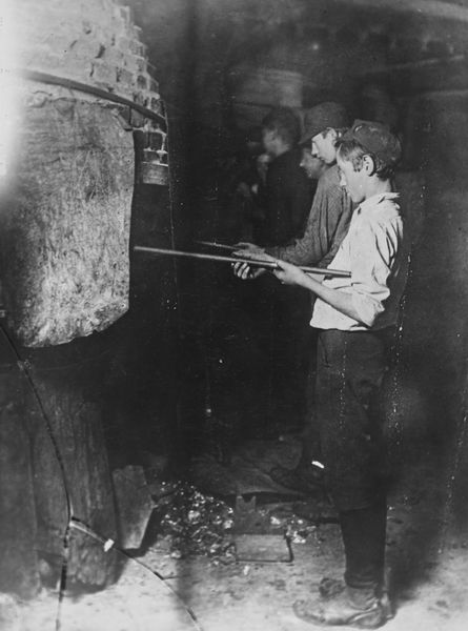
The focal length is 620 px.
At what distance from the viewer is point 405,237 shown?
296 centimetres

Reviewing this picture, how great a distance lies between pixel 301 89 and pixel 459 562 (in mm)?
2608

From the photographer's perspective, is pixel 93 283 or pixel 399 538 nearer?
pixel 93 283

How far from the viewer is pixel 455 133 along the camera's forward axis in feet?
9.59

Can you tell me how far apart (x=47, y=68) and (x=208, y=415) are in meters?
1.68

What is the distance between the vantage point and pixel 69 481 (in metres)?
2.89

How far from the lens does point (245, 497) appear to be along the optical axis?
3.19 metres

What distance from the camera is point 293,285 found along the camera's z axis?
2893 millimetres

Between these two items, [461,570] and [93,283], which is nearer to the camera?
[93,283]

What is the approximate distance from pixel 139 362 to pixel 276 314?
2.19ft

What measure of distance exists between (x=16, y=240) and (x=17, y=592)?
1.60 m

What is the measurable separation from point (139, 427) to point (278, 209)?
3.93 feet

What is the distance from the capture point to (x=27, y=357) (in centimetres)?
271

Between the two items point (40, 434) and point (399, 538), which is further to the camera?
point (399, 538)

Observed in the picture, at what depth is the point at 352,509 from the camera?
3.06m

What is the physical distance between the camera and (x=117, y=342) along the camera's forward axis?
111 inches

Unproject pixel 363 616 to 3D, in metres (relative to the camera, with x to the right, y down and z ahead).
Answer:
(0.63, 1.47, 3.03)

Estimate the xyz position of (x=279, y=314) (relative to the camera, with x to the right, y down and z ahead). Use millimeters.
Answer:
(212, -2, 2912)

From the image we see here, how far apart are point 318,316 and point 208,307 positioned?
52cm

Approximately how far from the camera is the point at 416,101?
2.86 m

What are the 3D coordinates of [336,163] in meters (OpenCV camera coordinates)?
(0.47, -0.70, 2.87)
